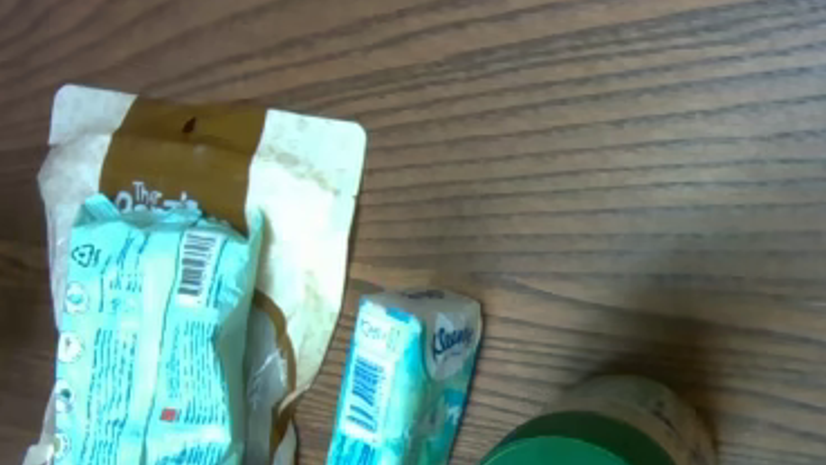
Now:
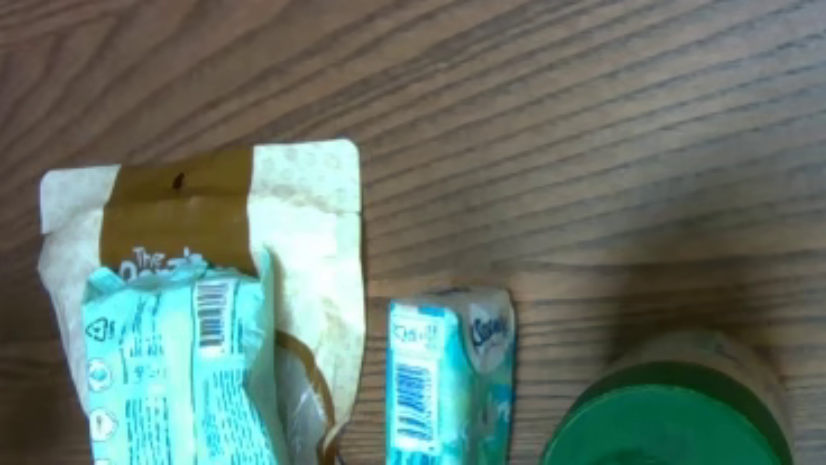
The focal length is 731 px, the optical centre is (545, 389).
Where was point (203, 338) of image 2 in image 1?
[182, 285]
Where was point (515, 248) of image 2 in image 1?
[495, 263]
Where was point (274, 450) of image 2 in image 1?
[230, 405]
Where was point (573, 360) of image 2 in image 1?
[529, 380]
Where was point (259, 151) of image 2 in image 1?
[272, 115]
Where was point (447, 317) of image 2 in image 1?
[411, 324]
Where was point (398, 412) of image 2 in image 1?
[350, 400]
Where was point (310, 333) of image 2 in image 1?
[287, 300]
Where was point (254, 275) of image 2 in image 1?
[244, 234]
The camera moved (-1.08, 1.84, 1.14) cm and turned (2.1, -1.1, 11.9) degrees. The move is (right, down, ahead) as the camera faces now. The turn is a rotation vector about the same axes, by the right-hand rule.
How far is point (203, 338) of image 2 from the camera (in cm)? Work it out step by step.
Match in image 1: (182, 285)
Lens distortion: small
With the camera's turn undone = (182, 285) rotated by (-2.1, 1.1, -11.9) degrees = (189, 387)
Disparity in y = 387 − 338 = 49 px
Pixels from centre = 387 − 389 = -2 px
Depth = (focal length × move down − pixels from centre × move ahead) / disparity = (731 × 1.84 − (-2) × 1.14) / 49 = (1345.04 − (-2.28)) / 49 = 1347.32 / 49 = 27.5 cm
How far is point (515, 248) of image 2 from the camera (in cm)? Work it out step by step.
Match in image 1: (495, 263)
Lens distortion: small
With the camera's turn undone = (495, 263) rotated by (-2.1, 1.1, -11.9) degrees = (487, 302)
Disparity in y = 302 − 248 = 54 px
Pixels from centre = 302 − 389 = -87 px
Depth = (focal length × move down − pixels from centre × move ahead) / disparity = (731 × 1.84 − (-87) × 1.14) / 54 = (1345.04 − (-99.18)) / 54 = 1444.22 / 54 = 26.7 cm
